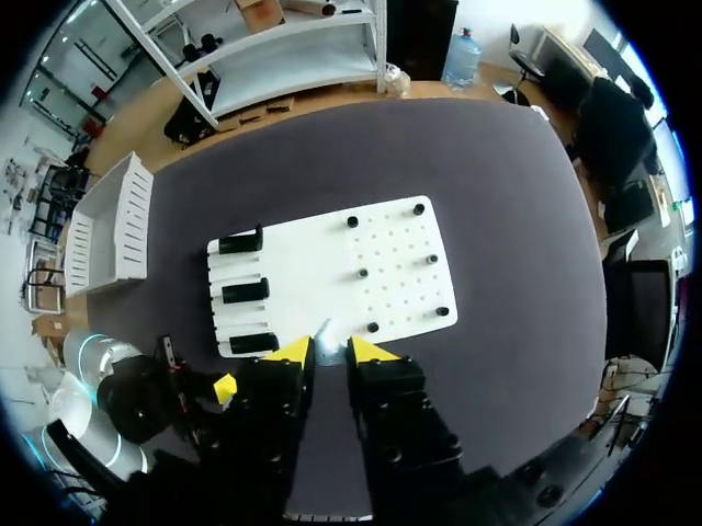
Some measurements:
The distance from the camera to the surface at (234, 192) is 31 centimeters.
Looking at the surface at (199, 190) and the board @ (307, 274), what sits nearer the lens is the board @ (307, 274).
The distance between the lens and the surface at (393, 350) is 24 centimeters.
